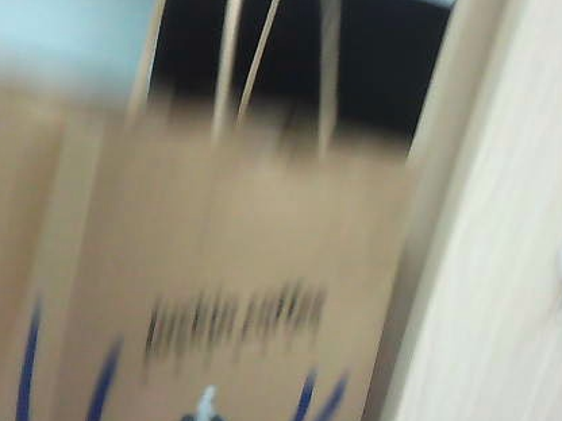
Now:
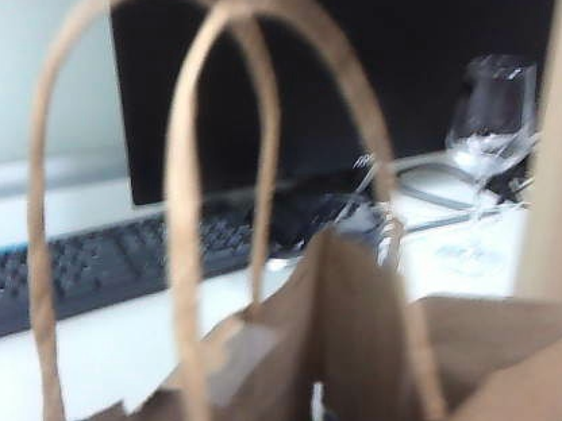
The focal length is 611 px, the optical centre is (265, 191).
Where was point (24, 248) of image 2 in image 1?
hidden
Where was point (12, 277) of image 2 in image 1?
hidden
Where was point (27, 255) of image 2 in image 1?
hidden
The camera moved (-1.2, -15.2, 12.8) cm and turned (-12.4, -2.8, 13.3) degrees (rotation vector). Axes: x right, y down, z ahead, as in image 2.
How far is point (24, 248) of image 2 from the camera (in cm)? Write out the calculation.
Match in image 1: hidden, so can't triangulate
Estimated depth ≈ 66.4 cm
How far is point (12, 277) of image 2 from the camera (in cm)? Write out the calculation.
Match in image 1: hidden, so can't triangulate
Estimated depth ≈ 61.3 cm
